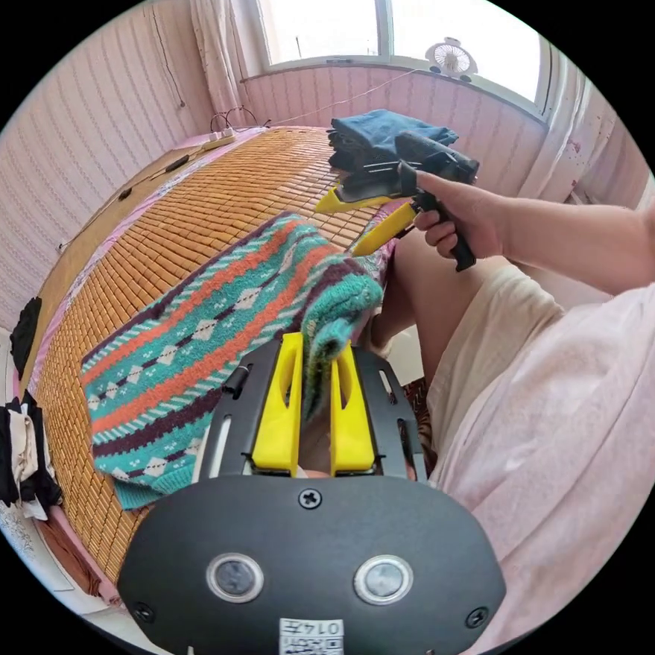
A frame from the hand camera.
- Pixel (x=348, y=223) is how far from the camera (centimetres)? A rough figure will do. Don't use digits.
- forty-three centimetres
- How much is the distance from pixel (x=348, y=223) to pixel (x=317, y=196) (centimetres)? A rough figure will do. Don't use digits.
- fourteen centimetres
- Which would the camera see as farther away: pixel (x=203, y=248) or pixel (x=201, y=197)?
- pixel (x=201, y=197)
- Estimate depth: pixel (x=165, y=246). Give it in centimetres. A rough figure will do. Don't use digits.
- forty-seven centimetres
- Out of pixel (x=246, y=413) and pixel (x=304, y=206), which one is the farther away?
- pixel (x=304, y=206)
